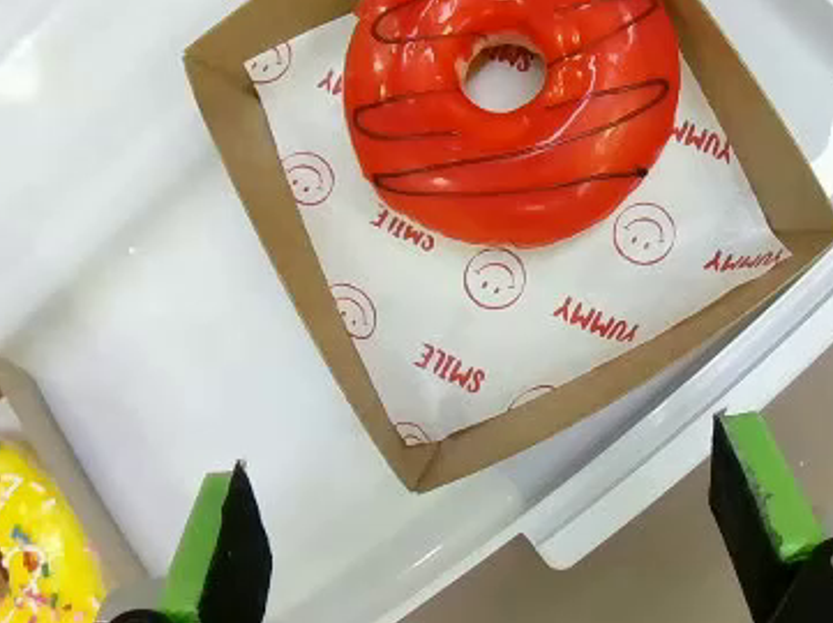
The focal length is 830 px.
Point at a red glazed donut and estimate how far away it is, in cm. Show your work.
Position in the image: (527, 176)
Opposite edges: (344, 80), (679, 80)
Span in pixels = 679 - 344 = 335 px
Actual span ~ 8.9 cm
Distance from the camera = focal length * actual span / span in pixels = 830 * 8.9 / 335 = 22.1 cm
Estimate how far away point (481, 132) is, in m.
0.210
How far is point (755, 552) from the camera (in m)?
0.106
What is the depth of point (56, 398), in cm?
25.7
